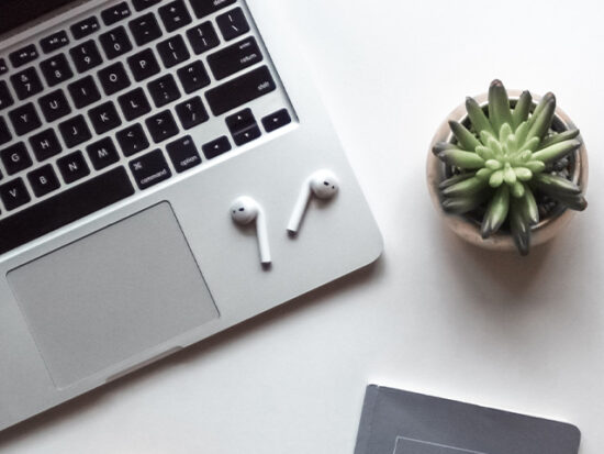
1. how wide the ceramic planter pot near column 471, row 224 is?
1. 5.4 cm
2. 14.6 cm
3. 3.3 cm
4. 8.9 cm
4. 8.9 cm
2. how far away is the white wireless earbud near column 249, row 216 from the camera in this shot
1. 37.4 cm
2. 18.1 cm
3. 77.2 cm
3. 77.2 cm
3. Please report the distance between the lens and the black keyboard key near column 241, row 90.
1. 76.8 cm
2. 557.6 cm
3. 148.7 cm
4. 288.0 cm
1. 76.8 cm
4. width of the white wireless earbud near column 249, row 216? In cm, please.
1.5 cm
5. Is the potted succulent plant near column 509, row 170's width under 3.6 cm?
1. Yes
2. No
2. No
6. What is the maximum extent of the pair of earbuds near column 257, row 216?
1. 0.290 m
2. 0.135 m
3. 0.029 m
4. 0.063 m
4. 0.063 m
